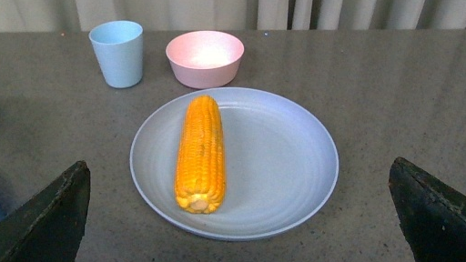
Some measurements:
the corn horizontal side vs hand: Left
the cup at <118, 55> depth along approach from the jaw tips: 0.382 m
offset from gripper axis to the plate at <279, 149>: 0.075 m right, 0.206 m down
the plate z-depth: 0.425 m
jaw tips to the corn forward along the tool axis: 0.173 m
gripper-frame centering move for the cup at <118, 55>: 0.134 m left, 0.144 m down
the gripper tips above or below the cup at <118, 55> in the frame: Below
